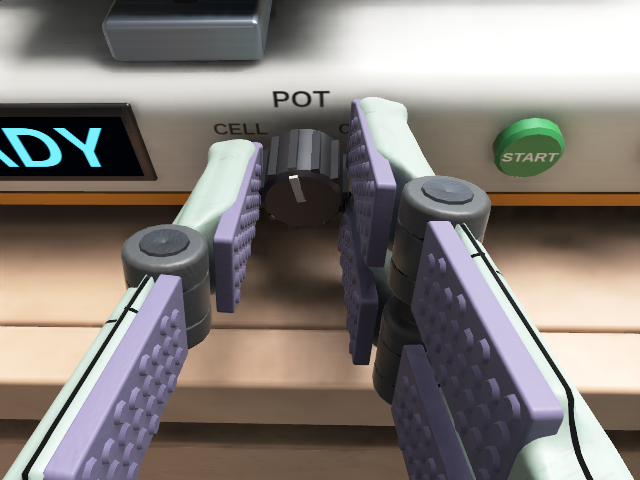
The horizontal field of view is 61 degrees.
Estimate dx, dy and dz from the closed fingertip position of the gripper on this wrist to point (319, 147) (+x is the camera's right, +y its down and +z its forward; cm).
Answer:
(0.4, -1.6, 0.7)

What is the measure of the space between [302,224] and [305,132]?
0.025 metres

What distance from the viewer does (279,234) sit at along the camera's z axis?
0.176 m

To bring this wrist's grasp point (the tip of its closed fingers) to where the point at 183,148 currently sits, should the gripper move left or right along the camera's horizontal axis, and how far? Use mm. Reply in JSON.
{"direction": "left", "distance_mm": 34}

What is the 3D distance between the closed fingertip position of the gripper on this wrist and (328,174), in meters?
0.012

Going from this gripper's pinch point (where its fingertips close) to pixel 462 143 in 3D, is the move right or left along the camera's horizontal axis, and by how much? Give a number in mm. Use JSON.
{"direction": "right", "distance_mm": 43}

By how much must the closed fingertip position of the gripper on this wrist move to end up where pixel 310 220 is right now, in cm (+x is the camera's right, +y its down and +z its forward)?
(0.2, 0.2, 1.6)

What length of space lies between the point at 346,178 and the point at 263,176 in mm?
22

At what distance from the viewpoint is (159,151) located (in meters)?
0.152

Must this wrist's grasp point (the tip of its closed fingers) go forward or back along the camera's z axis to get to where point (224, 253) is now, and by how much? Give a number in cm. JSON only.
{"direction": "back", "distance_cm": 2.9}

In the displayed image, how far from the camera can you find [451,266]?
0.074 metres

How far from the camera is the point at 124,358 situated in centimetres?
7.3

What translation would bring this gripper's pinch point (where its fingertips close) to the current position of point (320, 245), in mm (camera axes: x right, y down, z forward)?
(4, 9, 42)

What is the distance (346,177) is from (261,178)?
0.073 ft

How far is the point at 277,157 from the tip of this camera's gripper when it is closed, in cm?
1.7

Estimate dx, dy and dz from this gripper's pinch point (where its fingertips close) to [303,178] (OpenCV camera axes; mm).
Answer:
(0, -7, 3)

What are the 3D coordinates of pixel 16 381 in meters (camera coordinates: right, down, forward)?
(-0.083, 0.039, 0.147)

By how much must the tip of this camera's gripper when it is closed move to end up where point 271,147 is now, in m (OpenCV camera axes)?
(-0.008, -0.016, 0.010)

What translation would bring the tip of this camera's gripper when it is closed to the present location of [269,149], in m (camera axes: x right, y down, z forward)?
(-0.009, -0.017, 0.015)

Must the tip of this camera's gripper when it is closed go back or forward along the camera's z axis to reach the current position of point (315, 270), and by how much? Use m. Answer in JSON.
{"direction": "forward", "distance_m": 0.036}
